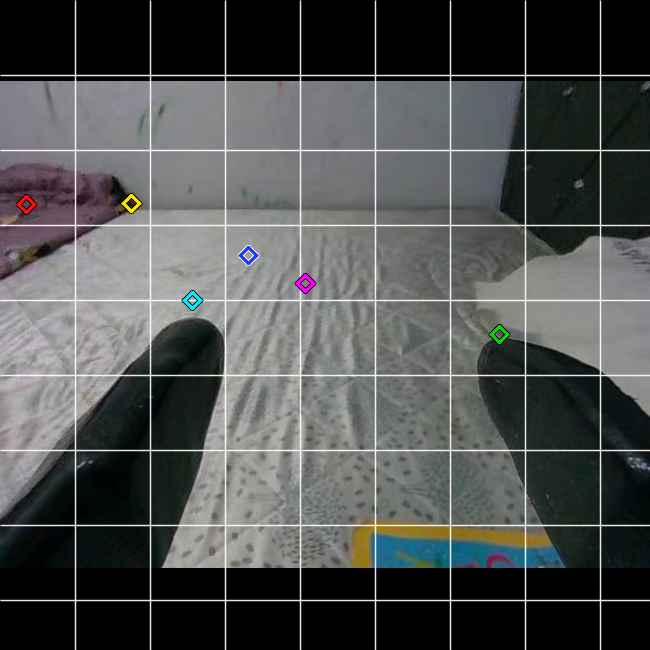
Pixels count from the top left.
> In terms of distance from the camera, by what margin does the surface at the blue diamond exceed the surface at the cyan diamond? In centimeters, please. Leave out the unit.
21.9
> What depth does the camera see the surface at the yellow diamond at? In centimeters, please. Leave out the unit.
144.0
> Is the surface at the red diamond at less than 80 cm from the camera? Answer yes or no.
no
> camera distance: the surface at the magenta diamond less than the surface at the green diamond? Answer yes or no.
no
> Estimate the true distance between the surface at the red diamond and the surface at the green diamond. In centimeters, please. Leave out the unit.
146.8
